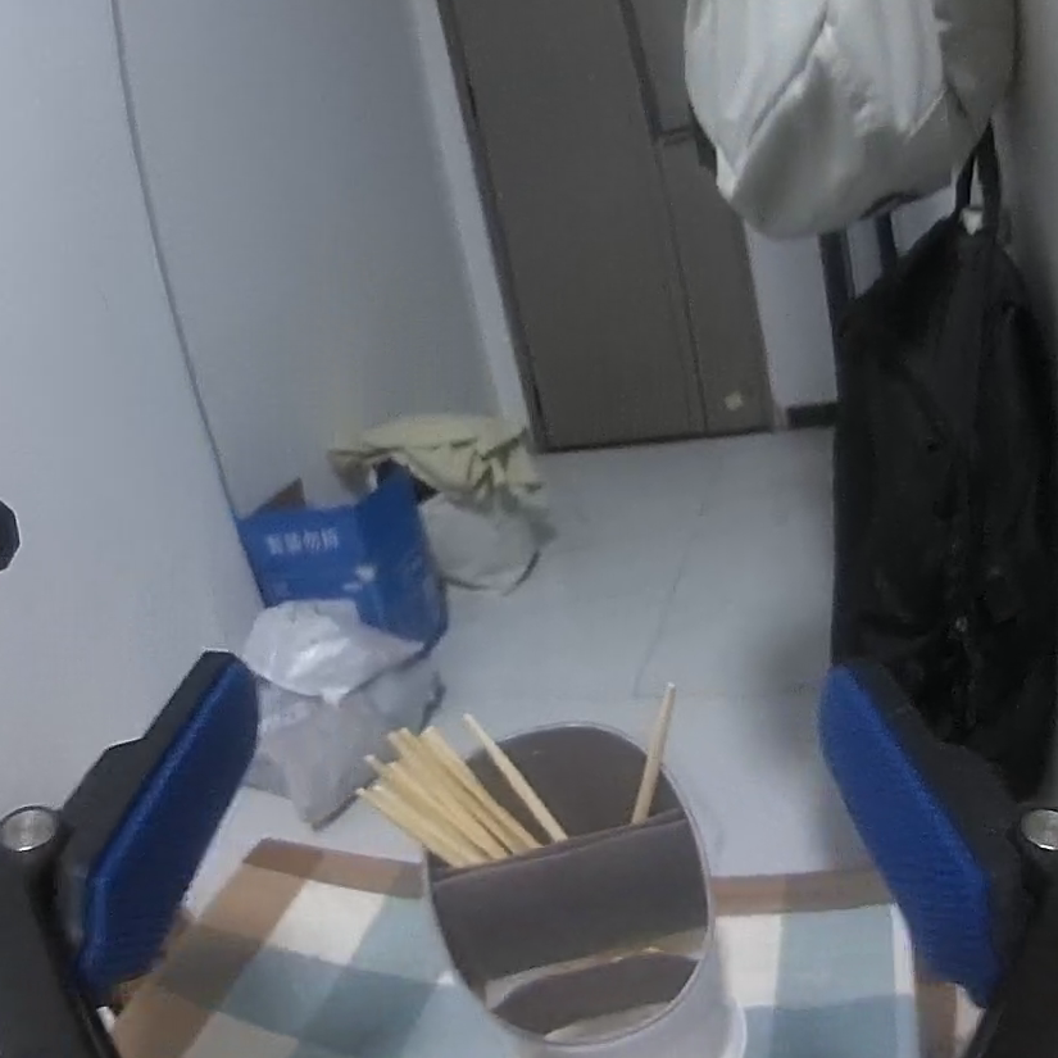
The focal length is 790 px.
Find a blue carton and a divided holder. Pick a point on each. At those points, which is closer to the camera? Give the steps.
Blue carton: pixel (314, 553), depth ≈ 145.7 cm
Divided holder: pixel (585, 941), depth ≈ 29.0 cm
Comparison: 29.0 < 145.7
Closer to the camera: divided holder
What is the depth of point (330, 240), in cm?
190.5
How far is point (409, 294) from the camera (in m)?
2.264
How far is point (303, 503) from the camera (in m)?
1.691
